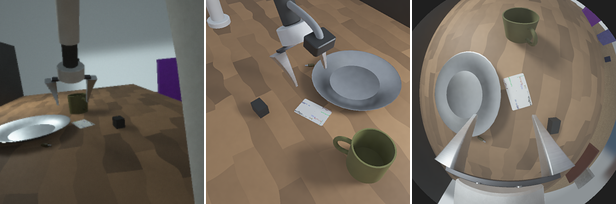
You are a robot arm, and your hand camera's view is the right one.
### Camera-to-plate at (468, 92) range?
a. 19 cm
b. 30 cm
a. 19 cm

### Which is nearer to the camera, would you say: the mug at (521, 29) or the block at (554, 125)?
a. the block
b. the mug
b. the mug

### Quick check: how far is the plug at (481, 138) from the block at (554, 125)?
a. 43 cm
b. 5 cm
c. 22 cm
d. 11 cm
c. 22 cm

